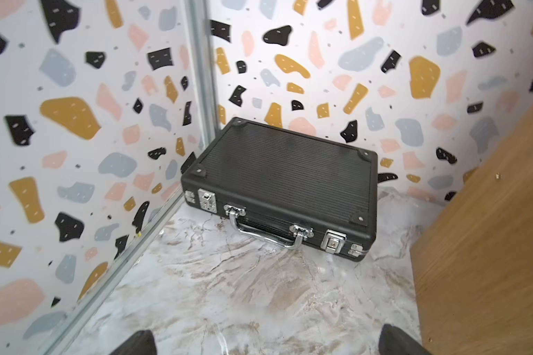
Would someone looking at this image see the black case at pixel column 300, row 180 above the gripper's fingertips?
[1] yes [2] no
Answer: [1]
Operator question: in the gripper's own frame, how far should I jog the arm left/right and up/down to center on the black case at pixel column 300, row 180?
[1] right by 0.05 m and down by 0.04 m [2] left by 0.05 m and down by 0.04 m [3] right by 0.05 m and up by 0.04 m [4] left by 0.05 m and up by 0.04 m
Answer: [1]
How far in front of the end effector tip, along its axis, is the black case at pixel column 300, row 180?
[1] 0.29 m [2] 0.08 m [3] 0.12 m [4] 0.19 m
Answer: [1]
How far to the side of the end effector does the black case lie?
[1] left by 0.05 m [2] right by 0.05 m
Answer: [2]
